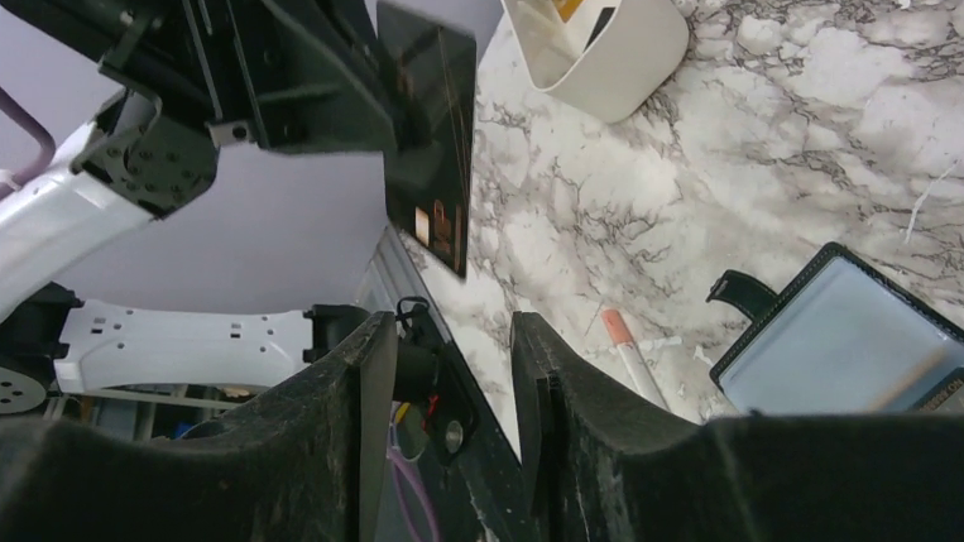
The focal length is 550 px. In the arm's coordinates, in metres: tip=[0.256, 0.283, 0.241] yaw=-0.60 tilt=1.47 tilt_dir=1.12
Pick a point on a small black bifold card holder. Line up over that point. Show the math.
Small black bifold card holder: at (845, 349)
Spot straight below the gripper: (846, 418)
Gap right in the image ≈ 0.015 m
Gap up in the image ≈ 0.028 m
Image right, in the arm's axes = (cos(yaw), sin(yaw)) = (cos(-0.60), sin(-0.60)) = (0.825, -0.565)
Image up, in the arm's axes = (-sin(yaw), cos(yaw)) = (0.565, 0.825)
Move = gap right * image right + gap up * image up = 0.015 * (0.825, -0.565) + 0.028 * (0.565, 0.825) = (0.028, 0.015) m
Target = tip + move = (0.256, 0.283) + (0.028, 0.015) = (0.284, 0.298) m
Distance to move = sqrt(0.028^2 + 0.015^2) = 0.032 m
Lined up to begin with (within 0.02 m)? 0.032 >= 0.02, so no
